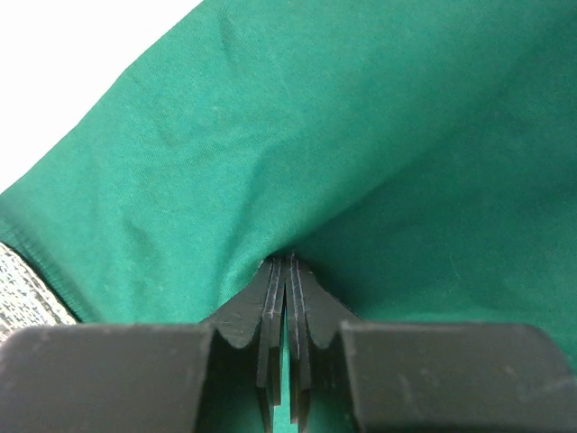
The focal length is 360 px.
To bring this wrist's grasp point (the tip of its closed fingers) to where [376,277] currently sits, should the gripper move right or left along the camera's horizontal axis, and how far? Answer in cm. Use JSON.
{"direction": "right", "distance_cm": 3.7}

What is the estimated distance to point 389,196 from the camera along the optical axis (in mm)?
116

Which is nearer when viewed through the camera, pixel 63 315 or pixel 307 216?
pixel 307 216

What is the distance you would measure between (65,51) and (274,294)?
12.5 centimetres

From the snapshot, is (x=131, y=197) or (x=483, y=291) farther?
(x=131, y=197)

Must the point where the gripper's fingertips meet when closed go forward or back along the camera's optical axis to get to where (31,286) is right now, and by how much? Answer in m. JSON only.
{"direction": "forward", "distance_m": 0.070}

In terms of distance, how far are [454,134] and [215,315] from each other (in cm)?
8.2

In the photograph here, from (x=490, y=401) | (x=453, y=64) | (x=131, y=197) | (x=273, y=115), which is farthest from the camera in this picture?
(x=131, y=197)

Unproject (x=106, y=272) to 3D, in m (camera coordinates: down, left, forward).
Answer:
(0.031, 0.098, 0.193)

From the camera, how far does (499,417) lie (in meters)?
0.028

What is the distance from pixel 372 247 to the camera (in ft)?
0.419

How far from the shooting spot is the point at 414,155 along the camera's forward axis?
10.6cm

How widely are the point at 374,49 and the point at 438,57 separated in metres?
0.017

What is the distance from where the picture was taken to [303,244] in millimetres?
136

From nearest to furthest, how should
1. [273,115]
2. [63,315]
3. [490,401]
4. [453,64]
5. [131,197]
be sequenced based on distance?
[490,401] < [453,64] < [273,115] < [131,197] < [63,315]

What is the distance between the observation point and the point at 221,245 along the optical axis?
15.1 centimetres

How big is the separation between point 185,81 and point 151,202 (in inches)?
2.21

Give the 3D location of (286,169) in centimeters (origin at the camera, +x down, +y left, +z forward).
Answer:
(-1.6, 0.0, 12.2)

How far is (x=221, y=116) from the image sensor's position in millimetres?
123

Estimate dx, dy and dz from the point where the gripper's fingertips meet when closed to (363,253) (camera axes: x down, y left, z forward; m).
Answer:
(-0.005, -0.031, -0.019)

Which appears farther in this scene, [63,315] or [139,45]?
[63,315]

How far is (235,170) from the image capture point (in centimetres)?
13.0

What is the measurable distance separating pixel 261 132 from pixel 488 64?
0.222 feet

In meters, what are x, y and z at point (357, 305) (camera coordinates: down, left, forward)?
(0.036, -0.028, 0.142)

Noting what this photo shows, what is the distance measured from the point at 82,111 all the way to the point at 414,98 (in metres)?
0.131

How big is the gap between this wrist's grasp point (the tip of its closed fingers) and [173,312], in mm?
75

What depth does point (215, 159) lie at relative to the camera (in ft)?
0.431
